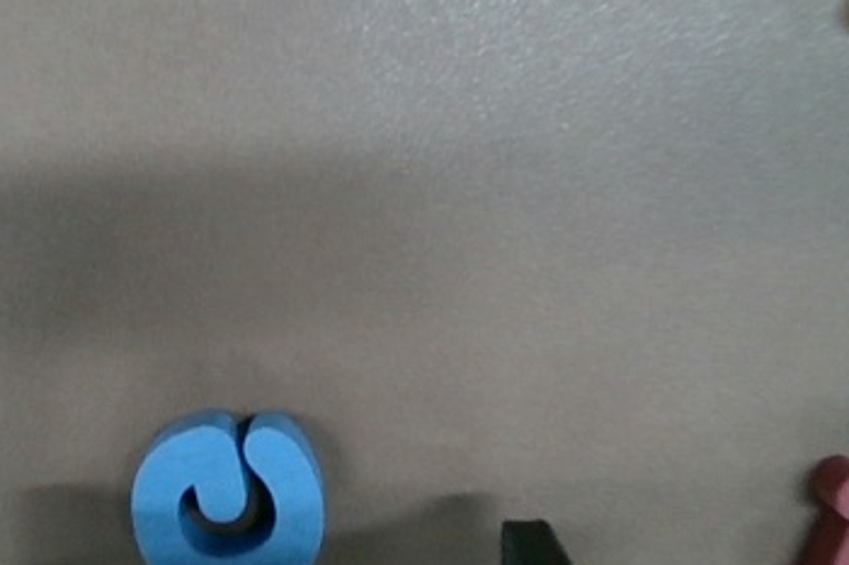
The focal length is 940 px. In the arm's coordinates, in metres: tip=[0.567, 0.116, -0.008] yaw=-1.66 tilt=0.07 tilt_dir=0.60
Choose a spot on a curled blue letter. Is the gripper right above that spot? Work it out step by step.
Curled blue letter: at (229, 510)
Where the gripper would land: (228, 536)
Error right in the picture: about 0.001 m
Error up in the picture: about 0.010 m
Picture right, in the arm's axes = (cos(yaw), sin(yaw)) = (cos(-1.66), sin(-1.66)) = (-0.089, -0.996)
Picture up, in the arm's axes = (-sin(yaw), cos(yaw)) = (0.996, -0.089)
Move = error right * picture right + error up * picture up = 0.001 * (-0.089, -0.996) + 0.010 * (0.996, -0.089) = (0.010, -0.002) m
New position = tip + move = (0.567, 0.116) + (0.010, -0.002) = (0.577, 0.114) m
Distance to move = sqrt(0.010^2 + (-0.002)^2) = 0.010 m
Lined up (within 0.02 m)? 0.010 < 0.02, so yes
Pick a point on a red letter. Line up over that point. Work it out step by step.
Red letter: at (847, 558)
Where the gripper would land: (228, 536)
Error right in the picture: about 0.101 m
Error up in the picture: about 0.000 m
Picture right, in the arm's axes = (cos(yaw), sin(yaw)) = (cos(-1.66), sin(-1.66)) = (-0.089, -0.996)
Picture up, in the arm's axes = (-sin(yaw), cos(yaw)) = (0.996, -0.089)
Move = error right * picture right + error up * picture up = 0.101 * (-0.089, -0.996) + 0.000 * (0.996, -0.089) = (-0.009, -0.101) m
New position = tip + move = (0.567, 0.116) + (-0.009, -0.101) = (0.558, 0.015) m
Distance to move = sqrt((-0.009)^2 + (-0.101)^2) = 0.101 m
Lined up to begin with (within 0.02 m)? 0.101 >= 0.02, so no
